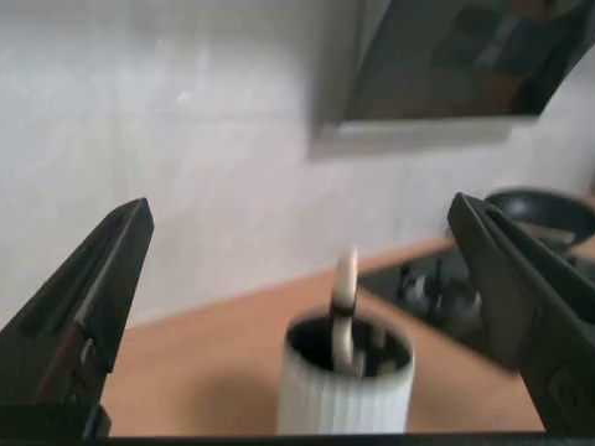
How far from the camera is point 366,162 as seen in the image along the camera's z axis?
1103 mm

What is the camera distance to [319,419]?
410mm

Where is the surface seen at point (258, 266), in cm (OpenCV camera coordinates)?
(-9.6, 10.6, 97.9)

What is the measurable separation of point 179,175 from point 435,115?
556 mm

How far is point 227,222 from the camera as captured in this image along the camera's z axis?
88.0 cm

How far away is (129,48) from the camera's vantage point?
647 mm

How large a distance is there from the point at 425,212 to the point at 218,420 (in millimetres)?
950

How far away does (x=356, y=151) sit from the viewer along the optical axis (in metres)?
1.06

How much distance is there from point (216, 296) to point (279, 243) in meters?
0.20

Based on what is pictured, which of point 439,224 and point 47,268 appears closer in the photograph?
point 47,268

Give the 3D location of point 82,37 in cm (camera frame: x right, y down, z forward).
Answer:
(-32.7, -28.2, 60.2)

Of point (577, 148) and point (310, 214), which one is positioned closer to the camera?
point (310, 214)

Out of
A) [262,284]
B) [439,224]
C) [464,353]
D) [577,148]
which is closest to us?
[464,353]

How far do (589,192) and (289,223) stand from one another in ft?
4.90

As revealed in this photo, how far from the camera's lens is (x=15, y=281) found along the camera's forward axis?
2.113 feet

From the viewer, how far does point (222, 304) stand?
2.909ft

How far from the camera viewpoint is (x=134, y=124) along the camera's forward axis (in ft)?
2.26

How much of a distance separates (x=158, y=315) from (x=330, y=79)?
2.084 ft

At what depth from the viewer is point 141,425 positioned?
539mm

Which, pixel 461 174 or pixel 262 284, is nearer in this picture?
pixel 262 284

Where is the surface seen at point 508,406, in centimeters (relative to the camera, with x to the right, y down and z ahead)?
(34.5, 30.2, 68.4)

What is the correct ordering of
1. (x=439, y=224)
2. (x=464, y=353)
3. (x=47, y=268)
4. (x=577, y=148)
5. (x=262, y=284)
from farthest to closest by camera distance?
1. (x=577, y=148)
2. (x=439, y=224)
3. (x=262, y=284)
4. (x=464, y=353)
5. (x=47, y=268)

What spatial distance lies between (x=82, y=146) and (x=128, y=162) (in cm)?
7.9
